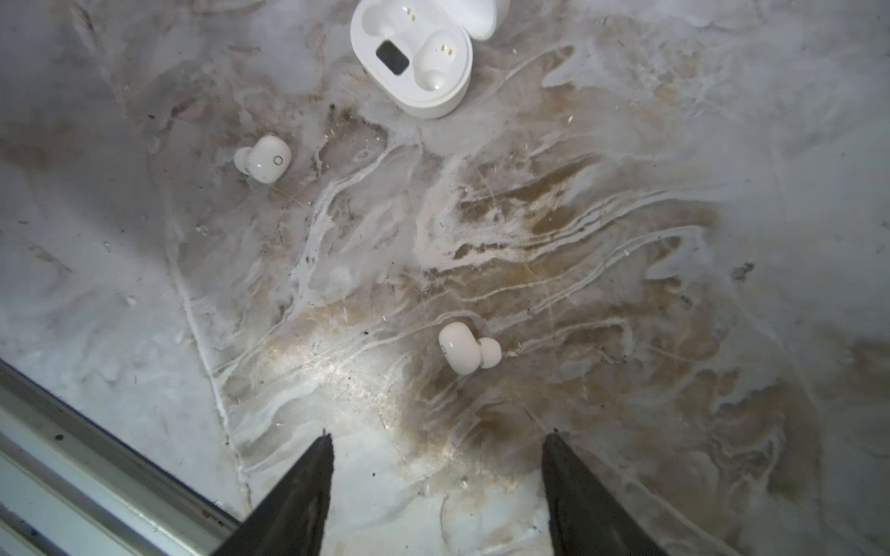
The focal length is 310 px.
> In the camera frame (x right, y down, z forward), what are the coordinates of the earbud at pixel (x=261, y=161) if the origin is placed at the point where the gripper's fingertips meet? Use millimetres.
(-80, -100, 50)
